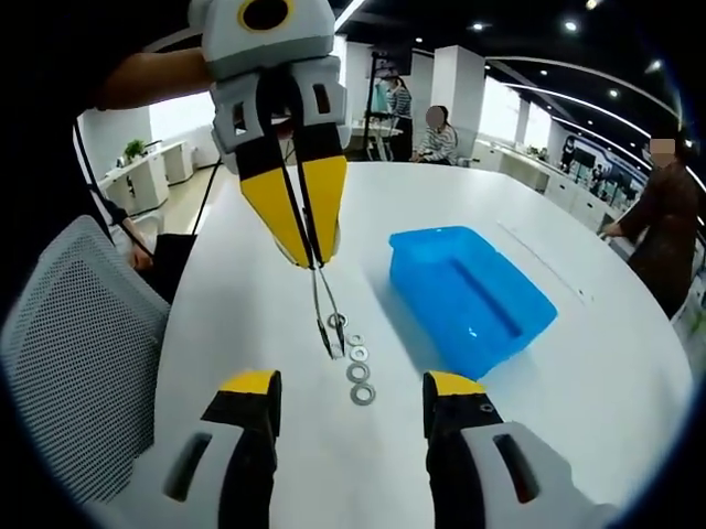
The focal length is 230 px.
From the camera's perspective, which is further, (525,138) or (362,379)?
(525,138)

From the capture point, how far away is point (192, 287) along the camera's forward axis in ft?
0.78

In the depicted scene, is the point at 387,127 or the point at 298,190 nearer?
the point at 298,190

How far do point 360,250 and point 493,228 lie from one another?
290 millimetres

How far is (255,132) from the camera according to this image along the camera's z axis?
94 millimetres

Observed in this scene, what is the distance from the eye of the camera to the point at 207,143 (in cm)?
304.7

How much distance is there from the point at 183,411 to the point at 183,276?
18.7 cm

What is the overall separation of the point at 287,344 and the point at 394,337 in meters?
0.10

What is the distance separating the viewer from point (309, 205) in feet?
0.32

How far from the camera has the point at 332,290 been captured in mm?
251

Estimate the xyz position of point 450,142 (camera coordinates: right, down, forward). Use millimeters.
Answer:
(991, -1311, 2002)

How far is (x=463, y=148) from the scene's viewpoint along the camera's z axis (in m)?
2.14

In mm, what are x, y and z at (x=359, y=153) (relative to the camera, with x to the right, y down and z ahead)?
(52, -1335, 2451)

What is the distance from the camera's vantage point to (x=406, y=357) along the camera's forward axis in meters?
0.19

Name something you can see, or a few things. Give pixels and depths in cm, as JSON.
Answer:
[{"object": "washers", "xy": [357, 371], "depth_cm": 17.8}, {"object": "tweezers", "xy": [340, 335], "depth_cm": 20.4}, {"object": "container", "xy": [470, 293], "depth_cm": 25.4}]

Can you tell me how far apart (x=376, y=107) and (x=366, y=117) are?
0.12 metres

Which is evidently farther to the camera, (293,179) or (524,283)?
(293,179)

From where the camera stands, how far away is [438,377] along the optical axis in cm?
9.5
